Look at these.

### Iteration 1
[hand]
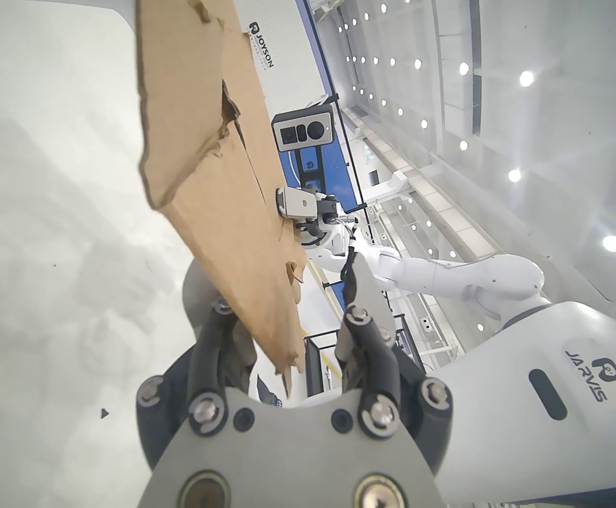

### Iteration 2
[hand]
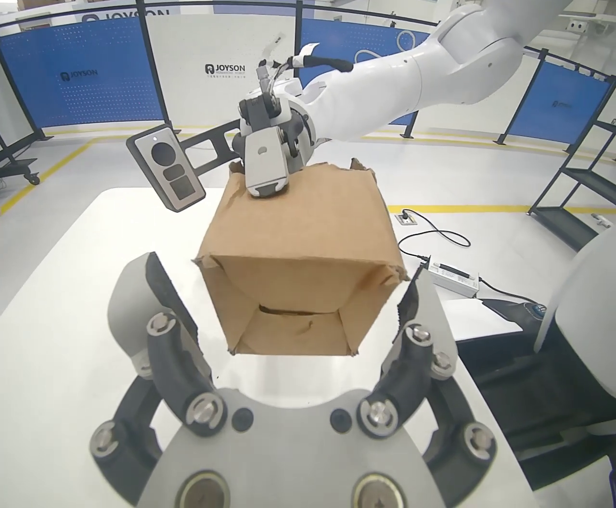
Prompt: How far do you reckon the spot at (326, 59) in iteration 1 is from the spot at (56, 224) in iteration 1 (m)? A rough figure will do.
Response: 2.9m

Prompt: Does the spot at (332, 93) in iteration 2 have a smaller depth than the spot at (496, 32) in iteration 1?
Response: yes

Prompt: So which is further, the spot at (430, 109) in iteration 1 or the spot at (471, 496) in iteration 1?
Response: the spot at (430, 109) in iteration 1

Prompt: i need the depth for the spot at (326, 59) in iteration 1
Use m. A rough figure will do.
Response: 2.3m

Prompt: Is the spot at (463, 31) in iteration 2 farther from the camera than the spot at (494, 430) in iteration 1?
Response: no

